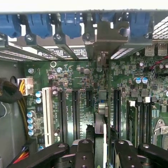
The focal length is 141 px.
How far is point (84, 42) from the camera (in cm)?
10.1
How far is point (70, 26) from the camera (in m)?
0.09
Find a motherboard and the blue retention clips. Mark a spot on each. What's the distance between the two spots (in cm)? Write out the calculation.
Motherboard: at (76, 89), depth ≈ 20.9 cm
Blue retention clips: at (37, 25), depth ≈ 8.3 cm
Difference in the image plane ≈ 4.1 cm
Depth difference = 20.9 - 8.3 = 12.6 cm
Distance = √(difference in the image plane² + depth difference²) = √(4.1² + 12.6²) = 13.3 cm
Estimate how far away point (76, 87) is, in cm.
20.9
